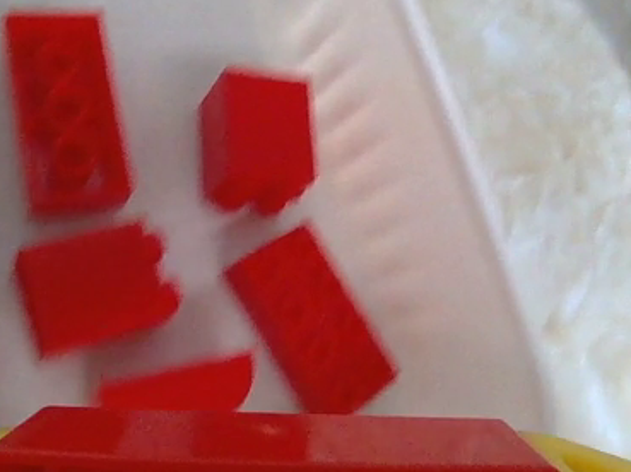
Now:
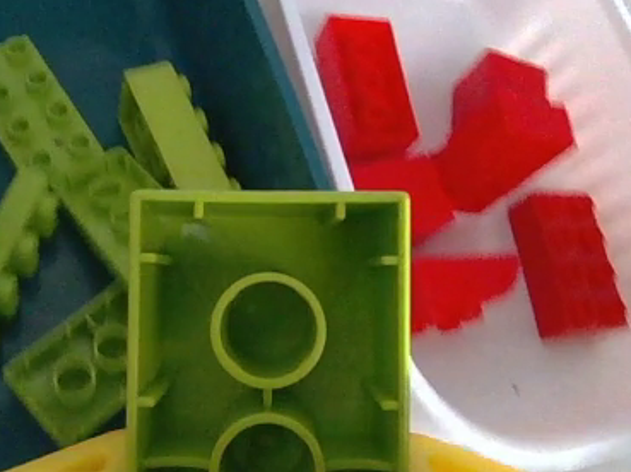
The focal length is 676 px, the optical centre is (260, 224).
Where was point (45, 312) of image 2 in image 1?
out of view
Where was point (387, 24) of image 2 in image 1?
[94, 20]
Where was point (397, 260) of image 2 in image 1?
moved
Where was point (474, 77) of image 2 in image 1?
[221, 90]
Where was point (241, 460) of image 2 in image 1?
moved
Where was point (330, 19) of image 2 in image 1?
[8, 19]
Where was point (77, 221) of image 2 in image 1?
out of view
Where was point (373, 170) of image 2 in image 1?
[43, 257]
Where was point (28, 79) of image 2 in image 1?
out of view
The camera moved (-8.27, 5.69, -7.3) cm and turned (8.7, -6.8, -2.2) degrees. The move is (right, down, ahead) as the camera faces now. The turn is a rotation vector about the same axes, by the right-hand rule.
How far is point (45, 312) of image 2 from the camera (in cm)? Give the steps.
Match in image 1: out of view, so can't triangulate
Depth by eye ≈ 23.8 cm
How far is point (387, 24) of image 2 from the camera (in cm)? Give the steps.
Match in image 1: (94, 20)
Lens distortion: small
With the camera's turn undone = (94, 20) rotated by (-8.7, 6.8, 2.2) degrees = (187, 127)
Shift in x = 187 − 387 = -200 px
Pixels from centre = 187 − 260 = -73 px
Depth = (focal length × move right − pixels from centre × move ahead) ÷ shift = (676 × (-8.27) − (-73) × (-7.3)) ÷ (-200) = (-5590.52 − 532.9) ÷ (-200) = -6123.42 ÷ (-200) = 30.6 cm
